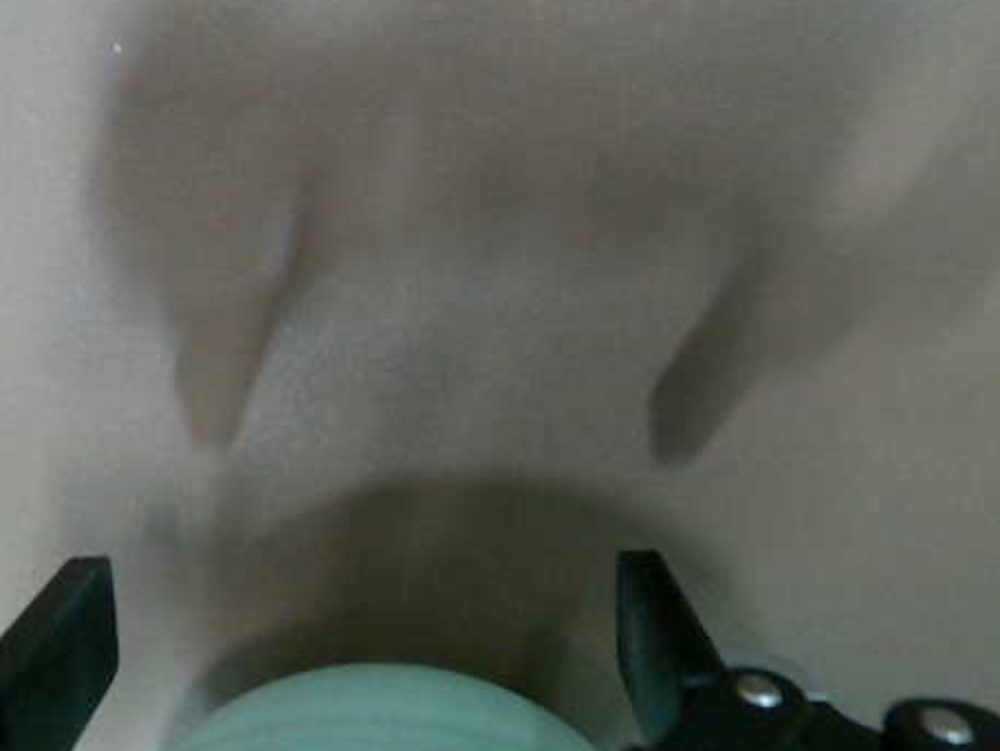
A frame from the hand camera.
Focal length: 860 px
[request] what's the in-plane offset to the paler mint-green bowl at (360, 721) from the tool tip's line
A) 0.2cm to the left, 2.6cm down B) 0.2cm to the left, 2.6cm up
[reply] A
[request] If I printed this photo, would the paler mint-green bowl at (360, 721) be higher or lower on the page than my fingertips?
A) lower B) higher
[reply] A
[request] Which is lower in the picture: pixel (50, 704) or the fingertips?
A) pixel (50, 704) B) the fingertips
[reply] A
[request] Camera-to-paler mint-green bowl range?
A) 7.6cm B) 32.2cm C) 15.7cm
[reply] C
